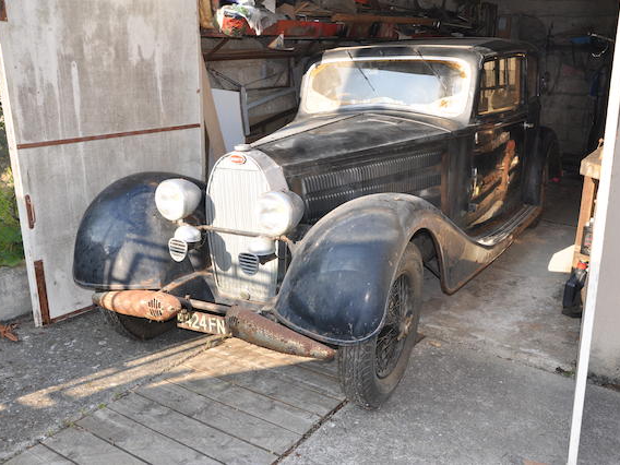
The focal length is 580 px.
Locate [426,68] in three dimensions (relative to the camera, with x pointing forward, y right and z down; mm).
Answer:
(4148, 839, -1185)

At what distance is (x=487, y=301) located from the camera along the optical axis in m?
4.25

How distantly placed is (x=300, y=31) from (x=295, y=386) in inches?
157

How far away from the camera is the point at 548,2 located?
9.18 m

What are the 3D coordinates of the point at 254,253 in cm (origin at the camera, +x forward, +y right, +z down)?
(299, -28, 11)

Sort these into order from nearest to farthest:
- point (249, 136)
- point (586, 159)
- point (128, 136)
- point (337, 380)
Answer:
point (337, 380) < point (586, 159) < point (128, 136) < point (249, 136)

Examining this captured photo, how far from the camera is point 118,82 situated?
4268 mm

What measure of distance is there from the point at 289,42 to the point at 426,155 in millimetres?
3603

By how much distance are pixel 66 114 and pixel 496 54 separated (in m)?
3.17

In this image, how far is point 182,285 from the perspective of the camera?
3240mm

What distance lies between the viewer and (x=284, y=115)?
6.93 metres

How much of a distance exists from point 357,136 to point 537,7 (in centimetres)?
732

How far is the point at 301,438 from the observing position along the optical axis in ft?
8.95

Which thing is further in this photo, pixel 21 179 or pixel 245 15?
pixel 245 15

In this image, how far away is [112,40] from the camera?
419 cm

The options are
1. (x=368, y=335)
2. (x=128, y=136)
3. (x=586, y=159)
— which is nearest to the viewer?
(x=368, y=335)

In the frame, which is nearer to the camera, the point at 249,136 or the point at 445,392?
the point at 445,392

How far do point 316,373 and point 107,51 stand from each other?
8.90 feet

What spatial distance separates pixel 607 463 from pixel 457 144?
2.29m

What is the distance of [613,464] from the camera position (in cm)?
253

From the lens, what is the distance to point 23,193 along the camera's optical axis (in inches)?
148

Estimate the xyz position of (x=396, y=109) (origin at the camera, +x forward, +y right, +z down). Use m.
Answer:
(4.19, 0.63, -0.89)

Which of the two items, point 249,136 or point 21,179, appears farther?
point 249,136
